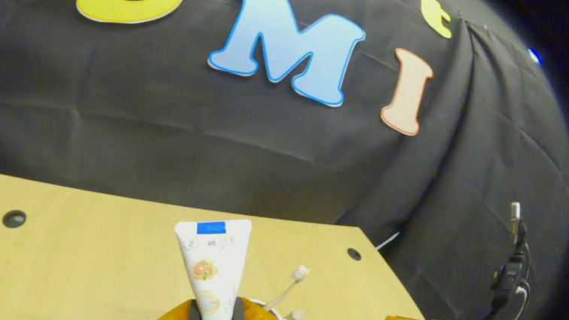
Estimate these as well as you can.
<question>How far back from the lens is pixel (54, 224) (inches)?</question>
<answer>Roughly 12.1 in.</answer>
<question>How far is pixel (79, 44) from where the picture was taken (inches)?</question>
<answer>Roughly 15.8 in.</answer>
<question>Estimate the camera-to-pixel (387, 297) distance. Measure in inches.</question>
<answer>Roughly 22.4 in.</answer>
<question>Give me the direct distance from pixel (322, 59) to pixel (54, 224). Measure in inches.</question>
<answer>Roughly 33.3 in.</answer>
